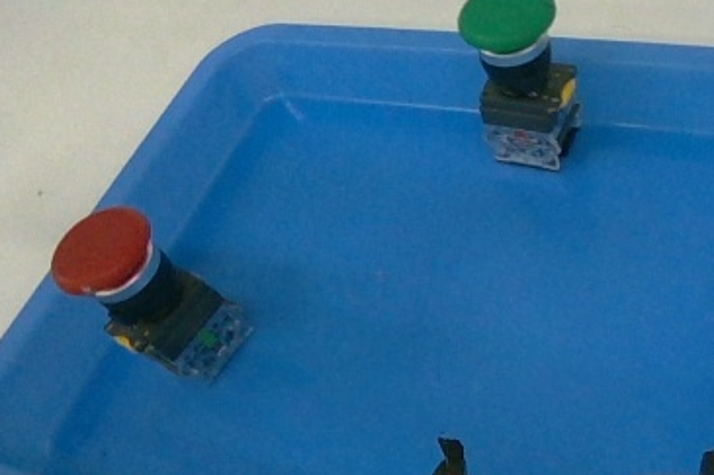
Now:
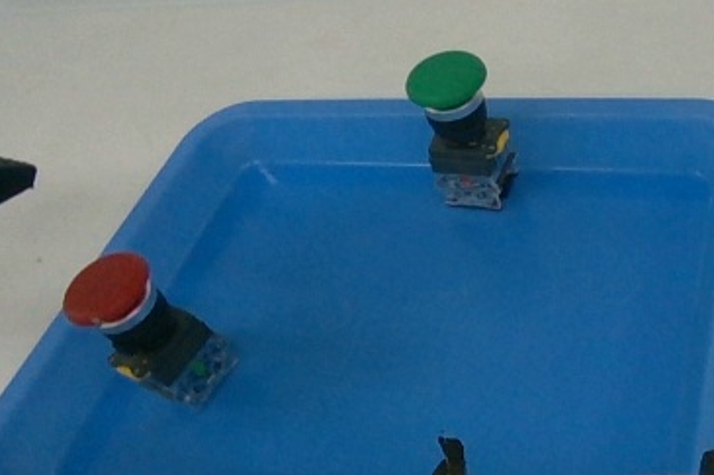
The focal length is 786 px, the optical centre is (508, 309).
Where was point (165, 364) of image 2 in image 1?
[169, 336]
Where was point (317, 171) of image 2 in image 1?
[350, 109]
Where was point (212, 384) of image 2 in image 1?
[223, 356]
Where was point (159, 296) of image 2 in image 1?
[163, 259]
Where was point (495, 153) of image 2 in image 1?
[559, 106]
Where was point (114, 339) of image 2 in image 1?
[110, 307]
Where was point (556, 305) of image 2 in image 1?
[621, 292]
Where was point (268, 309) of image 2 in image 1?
[289, 271]
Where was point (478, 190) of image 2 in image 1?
[534, 147]
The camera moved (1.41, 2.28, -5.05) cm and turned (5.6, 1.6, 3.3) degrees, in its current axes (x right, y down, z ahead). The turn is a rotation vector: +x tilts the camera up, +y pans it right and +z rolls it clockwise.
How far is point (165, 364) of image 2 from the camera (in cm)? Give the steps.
Same point in image 1: (169, 336)
Lens distortion: small
With the camera's turn undone = (169, 336) rotated by (-5.6, -1.6, -3.3) degrees = (144, 435)
Parallax in y = 435 − 364 = 71 px
Pixels from centre = 435 − 309 = 126 px
Depth = (focal length × move down − pixels from centre × move ahead) ÷ parallax = (786 × 2.28 − 126 × (-5.05)) ÷ 71 = (1792.08 − (-636.3)) ÷ 71 = 2428.38 ÷ 71 = 34.2 cm
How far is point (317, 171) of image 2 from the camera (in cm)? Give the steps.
Same point in image 1: (350, 109)
Lens distortion: small
With the camera's turn undone = (350, 109) rotated by (-5.6, -1.6, -3.3) degrees = (321, 198)
Parallax in y = 198 − 171 = 27 px
Pixels from centre = 198 − 309 = -111 px
Depth = (focal length × move down − pixels from centre × move ahead) ÷ parallax = (786 × 2.28 − (-111) × (-5.05)) ÷ 27 = (1792.08 − 560.55) ÷ 27 = 1231.53 ÷ 27 = 45.6 cm
